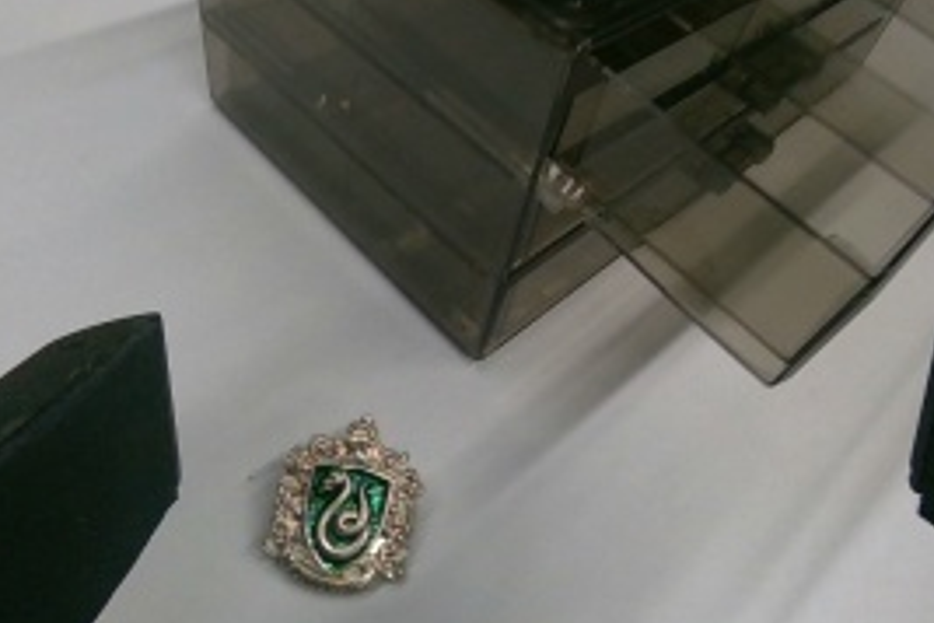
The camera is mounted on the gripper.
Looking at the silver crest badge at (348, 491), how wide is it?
31 millimetres
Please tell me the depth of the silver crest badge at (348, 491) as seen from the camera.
177 millimetres
